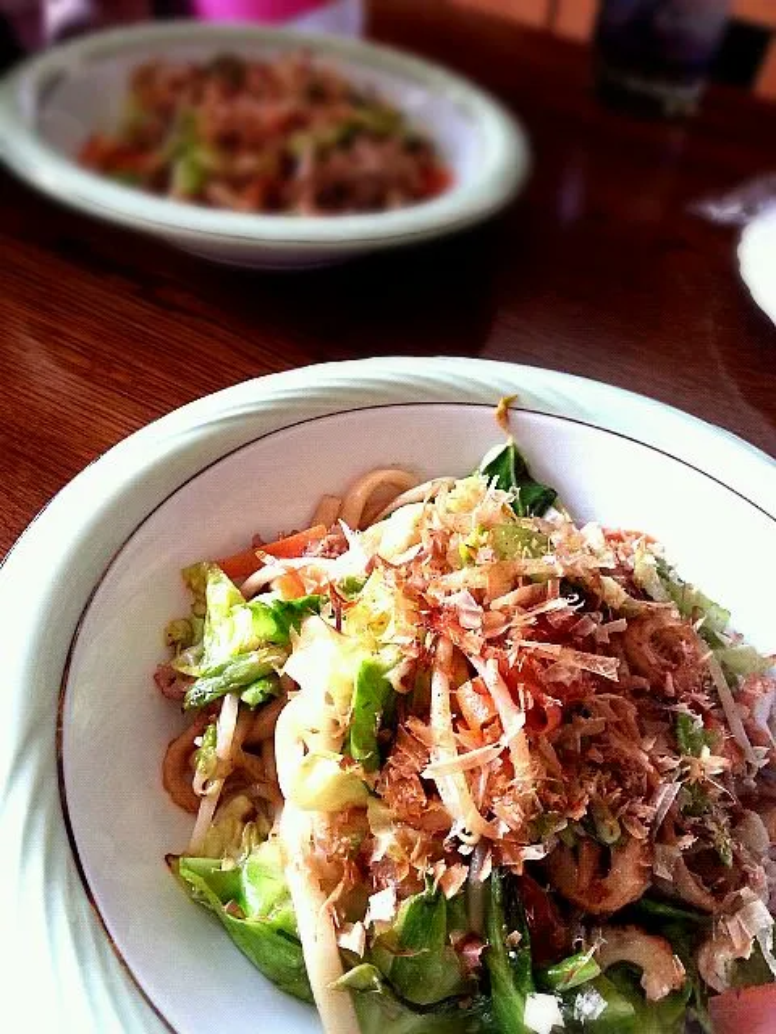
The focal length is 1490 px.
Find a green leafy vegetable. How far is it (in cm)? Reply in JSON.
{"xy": [253, 913], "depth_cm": 40.2}
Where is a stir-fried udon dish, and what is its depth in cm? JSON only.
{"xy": [267, 139], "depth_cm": 73.3}
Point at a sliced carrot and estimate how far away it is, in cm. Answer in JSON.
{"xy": [295, 542], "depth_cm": 47.4}
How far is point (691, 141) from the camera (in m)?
0.782
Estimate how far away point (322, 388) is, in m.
0.494
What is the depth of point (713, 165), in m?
0.759
